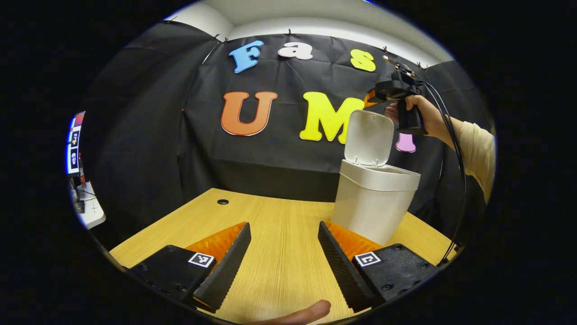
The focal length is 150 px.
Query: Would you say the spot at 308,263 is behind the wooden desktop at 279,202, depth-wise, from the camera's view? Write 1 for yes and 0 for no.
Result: 0
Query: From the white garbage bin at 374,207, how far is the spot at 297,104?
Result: 60.4cm.
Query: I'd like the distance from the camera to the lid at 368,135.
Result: 38.5cm.
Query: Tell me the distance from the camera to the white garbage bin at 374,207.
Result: 24.8cm.
